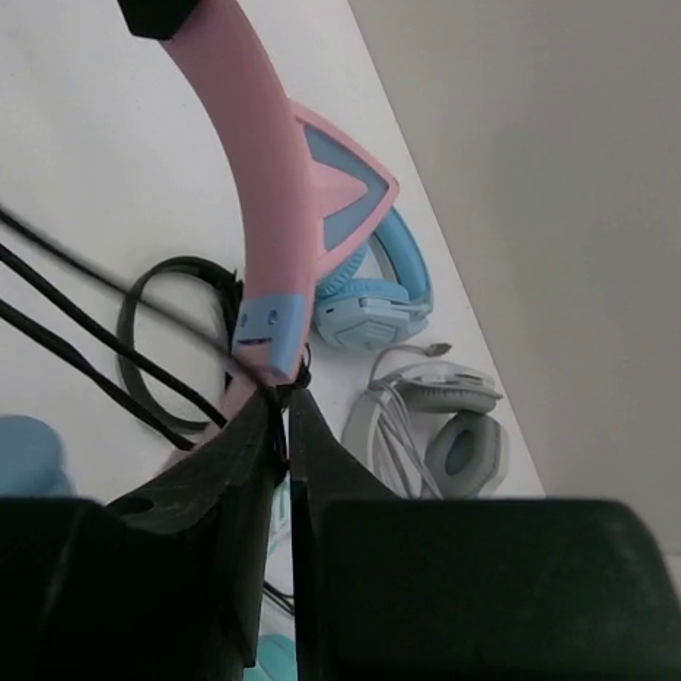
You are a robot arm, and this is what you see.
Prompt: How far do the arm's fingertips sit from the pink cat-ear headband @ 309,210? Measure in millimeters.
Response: 54

